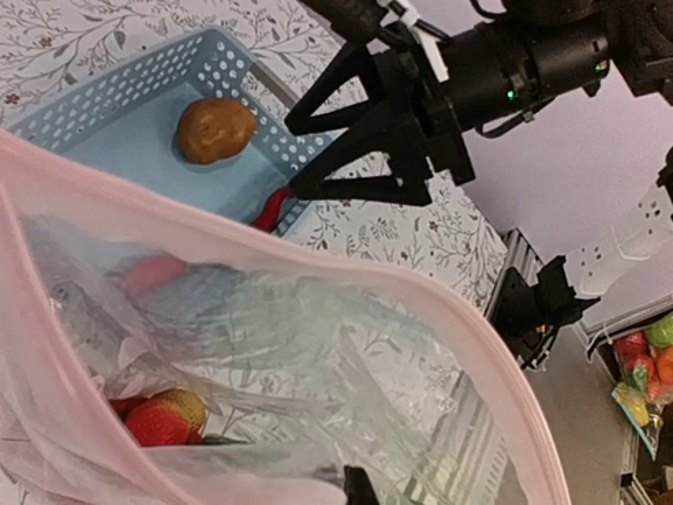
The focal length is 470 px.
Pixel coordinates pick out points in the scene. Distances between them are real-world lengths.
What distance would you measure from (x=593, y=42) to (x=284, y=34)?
0.534m

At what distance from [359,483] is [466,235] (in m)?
0.664

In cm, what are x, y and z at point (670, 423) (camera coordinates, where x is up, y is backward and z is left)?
(-142.7, -300.0, -277.1)

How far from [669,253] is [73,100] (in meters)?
0.917

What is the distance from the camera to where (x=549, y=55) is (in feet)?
0.727

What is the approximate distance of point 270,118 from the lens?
477 mm

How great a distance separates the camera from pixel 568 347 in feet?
2.558

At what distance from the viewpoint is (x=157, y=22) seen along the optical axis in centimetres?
50.4

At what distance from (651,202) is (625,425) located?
25.39 inches

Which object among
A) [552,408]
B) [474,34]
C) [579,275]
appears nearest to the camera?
[474,34]

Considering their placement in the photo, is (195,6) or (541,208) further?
(541,208)

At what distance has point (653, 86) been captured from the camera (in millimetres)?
217

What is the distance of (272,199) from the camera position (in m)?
0.472

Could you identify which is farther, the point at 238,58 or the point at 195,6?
the point at 195,6

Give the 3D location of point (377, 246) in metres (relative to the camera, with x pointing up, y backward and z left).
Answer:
(0.007, -0.568, -0.050)

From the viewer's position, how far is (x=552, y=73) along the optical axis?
0.746 feet

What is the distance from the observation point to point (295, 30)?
2.220 ft

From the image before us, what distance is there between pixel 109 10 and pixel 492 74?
467mm

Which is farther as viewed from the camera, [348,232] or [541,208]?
[541,208]

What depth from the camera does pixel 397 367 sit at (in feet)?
1.659

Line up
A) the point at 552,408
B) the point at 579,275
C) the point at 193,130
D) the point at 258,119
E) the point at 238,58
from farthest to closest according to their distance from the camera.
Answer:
the point at 552,408 > the point at 579,275 > the point at 258,119 > the point at 238,58 > the point at 193,130

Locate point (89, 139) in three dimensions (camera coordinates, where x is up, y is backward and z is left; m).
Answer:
(0.104, -0.382, 0.229)

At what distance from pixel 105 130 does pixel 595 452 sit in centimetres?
89.2
